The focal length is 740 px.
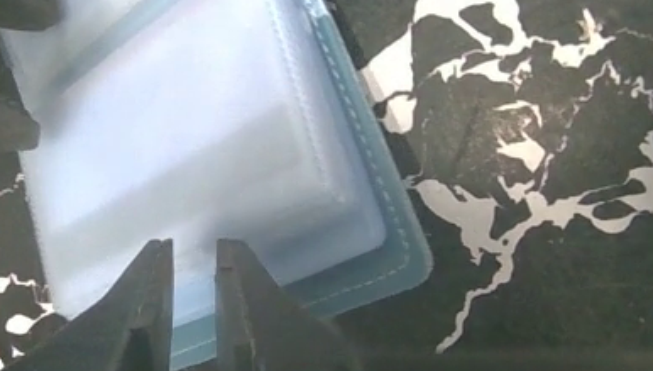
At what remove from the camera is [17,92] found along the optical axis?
20.9 centimetres

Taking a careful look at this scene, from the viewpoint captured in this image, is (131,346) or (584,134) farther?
(584,134)

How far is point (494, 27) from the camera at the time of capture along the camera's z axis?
0.467ft

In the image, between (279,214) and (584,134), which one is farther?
(279,214)

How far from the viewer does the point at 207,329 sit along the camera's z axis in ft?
0.592

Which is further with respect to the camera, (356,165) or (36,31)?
(36,31)

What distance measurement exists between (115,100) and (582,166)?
0.361ft

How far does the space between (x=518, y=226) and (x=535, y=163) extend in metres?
0.012

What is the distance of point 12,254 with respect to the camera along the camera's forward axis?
8.96 inches

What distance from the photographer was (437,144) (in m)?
0.151

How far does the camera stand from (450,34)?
5.78 inches

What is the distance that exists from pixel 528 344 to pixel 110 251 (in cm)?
10.4

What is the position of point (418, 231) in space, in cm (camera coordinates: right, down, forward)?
(1.8, 0.9, 15.3)

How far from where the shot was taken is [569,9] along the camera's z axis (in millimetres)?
136

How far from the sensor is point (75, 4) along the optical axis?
7.49 inches

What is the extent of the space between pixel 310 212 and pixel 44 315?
0.113 m

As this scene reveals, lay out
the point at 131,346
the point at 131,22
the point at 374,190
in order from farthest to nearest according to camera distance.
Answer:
the point at 131,22 → the point at 374,190 → the point at 131,346

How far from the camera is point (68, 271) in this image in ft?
0.653

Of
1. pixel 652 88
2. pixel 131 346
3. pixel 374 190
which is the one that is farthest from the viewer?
pixel 374 190

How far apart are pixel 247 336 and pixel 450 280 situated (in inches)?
2.79

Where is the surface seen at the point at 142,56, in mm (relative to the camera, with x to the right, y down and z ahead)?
(-46, -32, 178)

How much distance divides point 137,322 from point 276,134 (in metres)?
0.073

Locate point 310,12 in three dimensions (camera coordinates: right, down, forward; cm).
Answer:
(-0.4, -3.7, 15.6)
